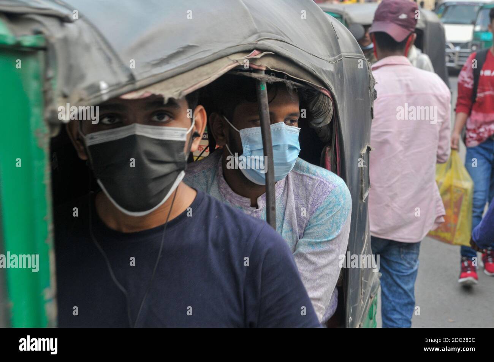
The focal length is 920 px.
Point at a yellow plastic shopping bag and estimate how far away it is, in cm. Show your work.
Position in the image: (454, 202)
Endpoints: (453, 149), (455, 244)
Size in the image = √((455 - 453)² + (244 - 149)²) = 95 px
Actual size ≈ 35.5 cm
Distance = focal length × actual size / size in the image = 920 × 35.5 / 95 = 343.8 cm
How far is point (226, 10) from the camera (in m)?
1.643
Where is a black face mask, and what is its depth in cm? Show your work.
Position in the image: (138, 165)
Endpoints: (91, 167), (186, 161)
Size in the image = √((186 - 91)² + (167 - 161)²) = 95 px
Actual size ≈ 15.1 cm
Distance = focal length × actual size / size in the image = 920 × 15.1 / 95 = 146.2 cm
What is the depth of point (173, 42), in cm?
146.2
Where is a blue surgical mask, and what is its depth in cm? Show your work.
Position in the image: (256, 151)
Endpoints: (235, 160), (298, 143)
Size in the image = √((298 - 235)² + (160 - 143)²) = 65 px
Actual size ≈ 13.4 cm
Distance = focal length × actual size / size in the image = 920 × 13.4 / 65 = 189.7 cm
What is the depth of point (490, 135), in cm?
350.4
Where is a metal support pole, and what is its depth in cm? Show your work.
Position in the image: (268, 151)
Endpoints: (260, 70), (275, 228)
Size in the image = √((275 - 260)² + (228 - 70)²) = 159 px
Actual size ≈ 28.9 cm
Distance = focal length × actual size / size in the image = 920 × 28.9 / 159 = 167.2 cm
